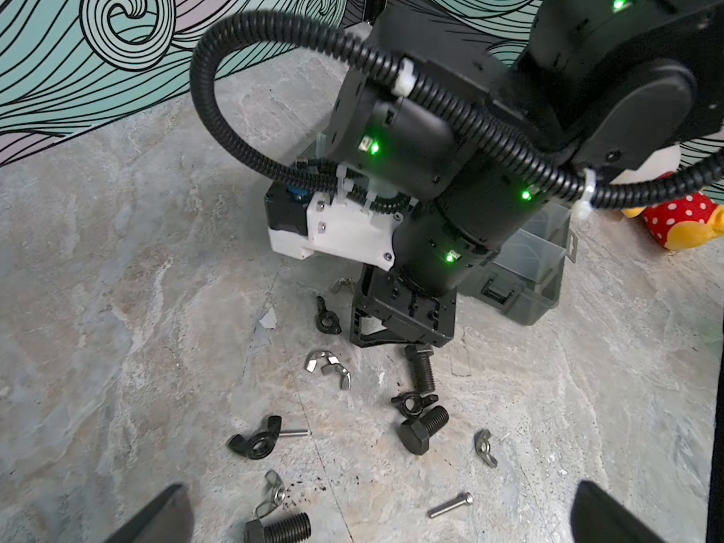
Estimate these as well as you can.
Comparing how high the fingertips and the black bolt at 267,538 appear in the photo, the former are higher.
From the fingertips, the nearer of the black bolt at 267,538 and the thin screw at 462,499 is the black bolt.
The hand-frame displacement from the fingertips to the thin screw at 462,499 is 2.4 inches to the right, 7.7 inches down and 5.2 inches forward.
